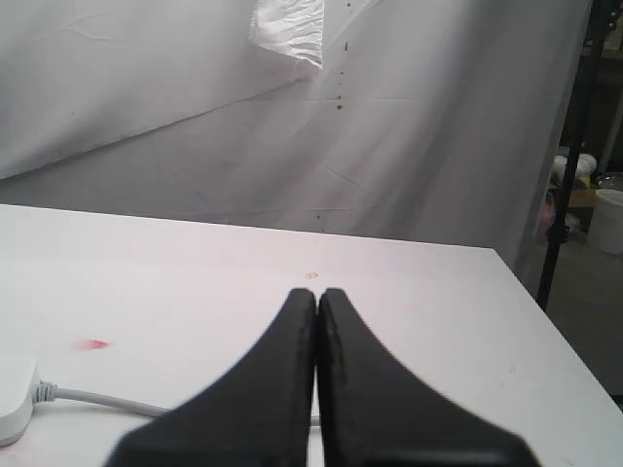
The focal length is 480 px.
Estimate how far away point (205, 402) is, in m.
0.066
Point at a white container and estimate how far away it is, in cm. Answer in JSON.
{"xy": [608, 219], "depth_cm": 245.6}
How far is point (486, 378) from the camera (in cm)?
44.5
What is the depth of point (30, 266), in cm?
55.5
